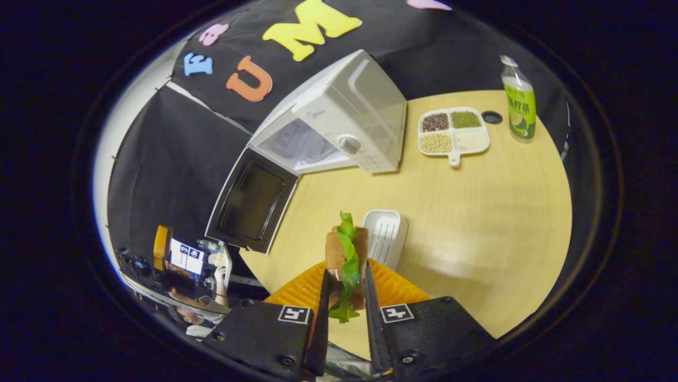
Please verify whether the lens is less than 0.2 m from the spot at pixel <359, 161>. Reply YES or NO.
NO
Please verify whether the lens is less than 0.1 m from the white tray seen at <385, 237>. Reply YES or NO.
NO
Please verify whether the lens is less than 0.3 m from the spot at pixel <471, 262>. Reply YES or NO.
YES
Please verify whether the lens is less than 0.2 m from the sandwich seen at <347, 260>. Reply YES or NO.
YES
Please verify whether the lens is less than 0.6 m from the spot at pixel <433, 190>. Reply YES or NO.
YES
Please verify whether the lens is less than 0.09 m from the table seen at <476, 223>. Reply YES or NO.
NO
